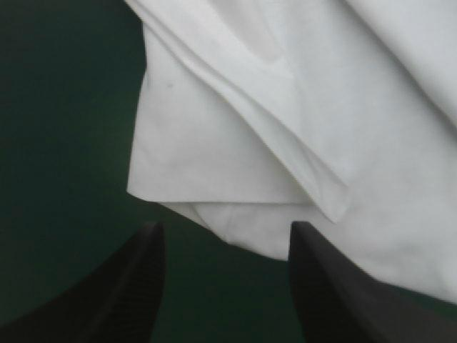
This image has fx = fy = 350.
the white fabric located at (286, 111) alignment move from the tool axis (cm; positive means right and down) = 2.8, -3.1
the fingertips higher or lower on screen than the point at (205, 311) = higher
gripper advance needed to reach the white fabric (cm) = 6.4
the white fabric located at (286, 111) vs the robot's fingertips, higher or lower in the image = higher
